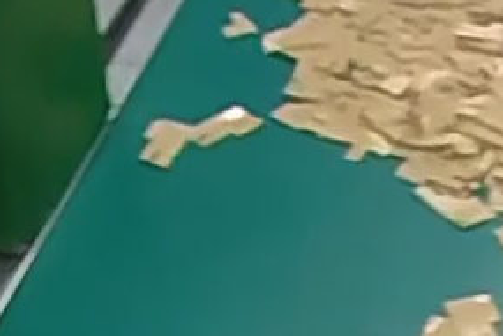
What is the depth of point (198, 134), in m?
0.483
